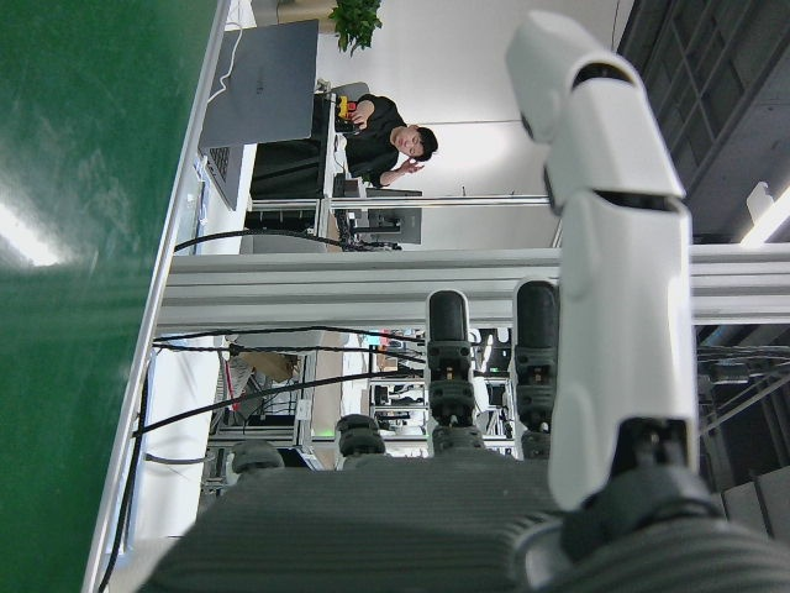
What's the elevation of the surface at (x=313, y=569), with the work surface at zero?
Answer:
0.122 m
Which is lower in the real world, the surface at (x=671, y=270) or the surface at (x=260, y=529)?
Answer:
the surface at (x=260, y=529)
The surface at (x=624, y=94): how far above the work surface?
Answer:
0.168 m
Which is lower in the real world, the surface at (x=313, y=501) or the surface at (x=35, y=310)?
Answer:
the surface at (x=35, y=310)
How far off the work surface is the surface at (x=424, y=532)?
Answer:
0.137 m
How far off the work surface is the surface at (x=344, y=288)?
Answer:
0.087 m
